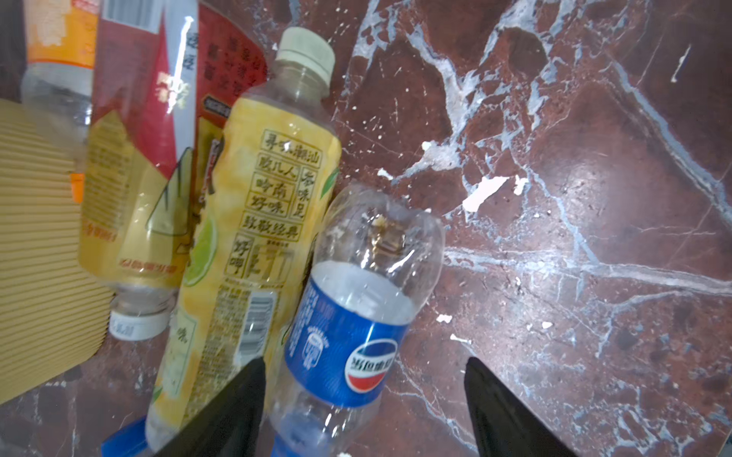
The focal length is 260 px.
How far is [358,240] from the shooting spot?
0.356 ft

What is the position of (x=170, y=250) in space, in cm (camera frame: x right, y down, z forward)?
(-10.6, 1.2, 14.1)

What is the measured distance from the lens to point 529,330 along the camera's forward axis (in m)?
0.15

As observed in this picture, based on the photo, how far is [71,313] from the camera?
189 mm

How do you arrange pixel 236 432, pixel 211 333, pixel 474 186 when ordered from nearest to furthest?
pixel 236 432
pixel 211 333
pixel 474 186

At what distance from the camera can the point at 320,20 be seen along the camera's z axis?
163 millimetres

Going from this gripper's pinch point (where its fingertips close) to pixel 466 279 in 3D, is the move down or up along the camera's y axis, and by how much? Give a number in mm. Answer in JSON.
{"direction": "up", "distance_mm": 22}

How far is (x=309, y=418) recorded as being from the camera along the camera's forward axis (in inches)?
4.77

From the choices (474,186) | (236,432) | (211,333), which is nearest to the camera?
(236,432)

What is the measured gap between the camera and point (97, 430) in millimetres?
232

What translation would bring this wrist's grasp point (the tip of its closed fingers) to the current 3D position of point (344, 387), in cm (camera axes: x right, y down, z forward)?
(-0.8, 1.4, 1.8)

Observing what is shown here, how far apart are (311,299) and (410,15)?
0.16 metres

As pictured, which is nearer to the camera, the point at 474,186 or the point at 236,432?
the point at 236,432

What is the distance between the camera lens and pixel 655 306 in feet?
0.44

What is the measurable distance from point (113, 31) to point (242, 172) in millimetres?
84

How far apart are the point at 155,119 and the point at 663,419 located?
0.29 meters

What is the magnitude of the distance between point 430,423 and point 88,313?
265mm

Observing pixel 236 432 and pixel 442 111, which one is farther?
pixel 442 111

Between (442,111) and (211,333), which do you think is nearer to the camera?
(211,333)

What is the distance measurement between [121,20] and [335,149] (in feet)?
0.35

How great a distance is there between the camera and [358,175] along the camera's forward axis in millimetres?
164

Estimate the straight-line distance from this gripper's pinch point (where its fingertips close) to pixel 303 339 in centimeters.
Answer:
3.5

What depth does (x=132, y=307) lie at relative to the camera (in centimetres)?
15.5

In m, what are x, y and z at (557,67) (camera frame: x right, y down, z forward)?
(0.103, -0.080, 0.136)

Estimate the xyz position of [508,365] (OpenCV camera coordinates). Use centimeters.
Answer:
(8.5, 7.6, 15.1)

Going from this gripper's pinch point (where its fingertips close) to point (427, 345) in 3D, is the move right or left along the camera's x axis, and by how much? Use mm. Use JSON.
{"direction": "right", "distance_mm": 40}

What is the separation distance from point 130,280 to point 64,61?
0.387 ft
